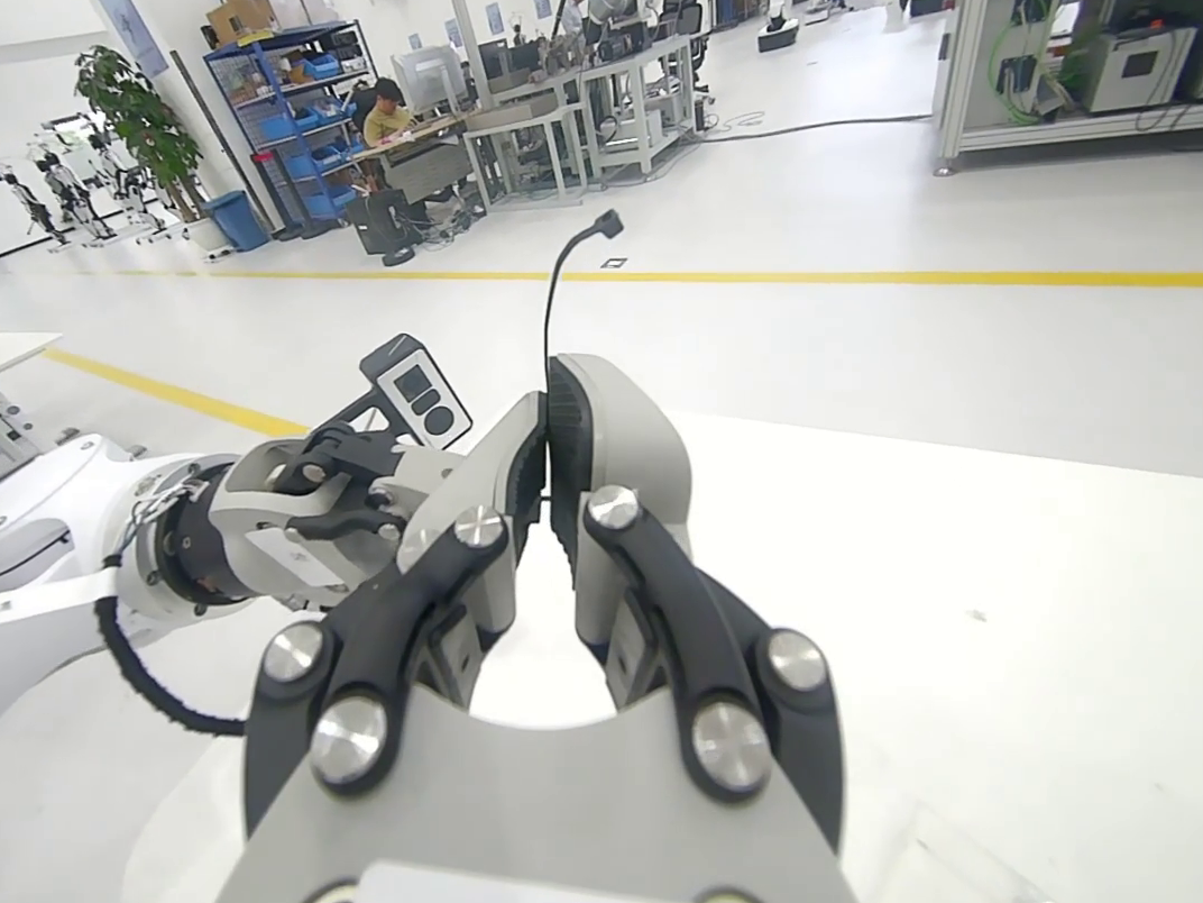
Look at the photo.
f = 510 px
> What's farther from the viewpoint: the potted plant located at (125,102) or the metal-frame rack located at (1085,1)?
potted plant
